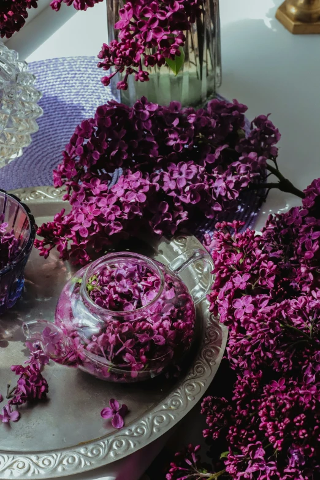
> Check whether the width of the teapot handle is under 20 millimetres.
no
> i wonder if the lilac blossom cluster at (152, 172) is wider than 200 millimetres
no
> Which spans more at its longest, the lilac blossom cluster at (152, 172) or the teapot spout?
the lilac blossom cluster
